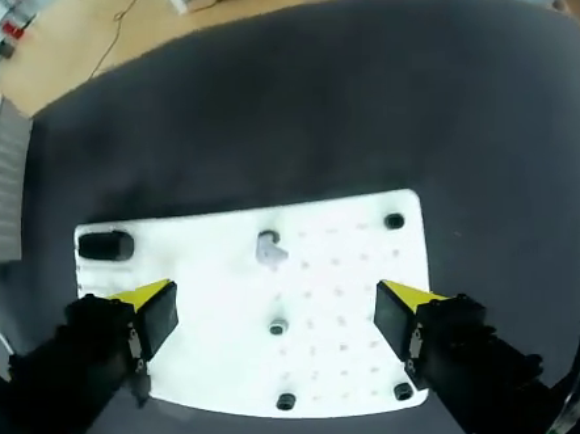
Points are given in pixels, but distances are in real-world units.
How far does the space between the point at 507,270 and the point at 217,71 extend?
28.5 centimetres

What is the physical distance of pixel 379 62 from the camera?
187mm

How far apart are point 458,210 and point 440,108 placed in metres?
0.078

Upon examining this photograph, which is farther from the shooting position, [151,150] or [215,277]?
[151,150]

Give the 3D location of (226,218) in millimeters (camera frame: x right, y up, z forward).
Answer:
(-44, -1, 188)

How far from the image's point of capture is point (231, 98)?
20.6 centimetres

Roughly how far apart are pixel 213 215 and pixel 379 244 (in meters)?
0.114

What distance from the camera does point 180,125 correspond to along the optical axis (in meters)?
0.212

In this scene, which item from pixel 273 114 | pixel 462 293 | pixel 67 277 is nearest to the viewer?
pixel 462 293

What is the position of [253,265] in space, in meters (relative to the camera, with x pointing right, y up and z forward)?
(-0.024, -0.032, 0.181)

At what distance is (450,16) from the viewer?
17.8cm

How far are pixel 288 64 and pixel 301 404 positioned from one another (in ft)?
0.853

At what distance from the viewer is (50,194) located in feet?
0.781

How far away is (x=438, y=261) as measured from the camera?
0.166 meters

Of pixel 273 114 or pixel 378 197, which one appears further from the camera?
pixel 273 114

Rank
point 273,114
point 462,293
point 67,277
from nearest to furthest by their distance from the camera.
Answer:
point 462,293, point 273,114, point 67,277

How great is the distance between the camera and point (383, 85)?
0.185 metres

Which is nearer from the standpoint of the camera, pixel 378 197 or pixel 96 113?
pixel 378 197

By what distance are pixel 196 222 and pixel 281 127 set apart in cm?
9.3

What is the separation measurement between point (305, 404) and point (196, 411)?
0.095 meters

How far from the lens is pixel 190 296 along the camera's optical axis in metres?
0.186

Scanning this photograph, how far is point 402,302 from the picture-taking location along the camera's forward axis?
8.6 cm

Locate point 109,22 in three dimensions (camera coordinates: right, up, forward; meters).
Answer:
(-1.326, 1.371, 1.320)
